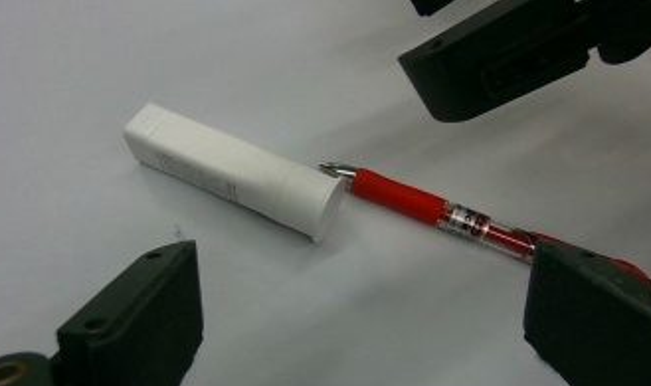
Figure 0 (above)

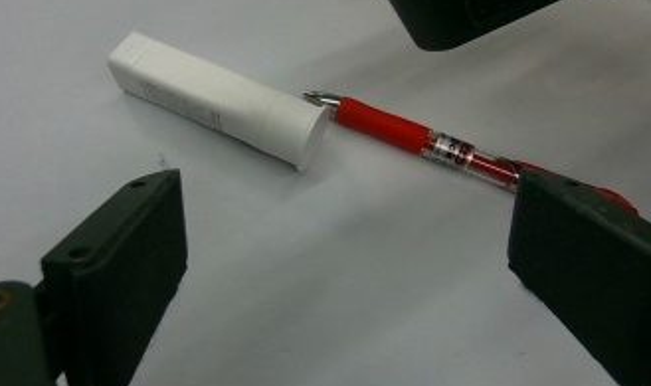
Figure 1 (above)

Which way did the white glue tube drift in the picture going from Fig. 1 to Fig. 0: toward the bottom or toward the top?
toward the bottom

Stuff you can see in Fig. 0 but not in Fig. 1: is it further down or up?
up

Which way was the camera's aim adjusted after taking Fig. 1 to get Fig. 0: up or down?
up

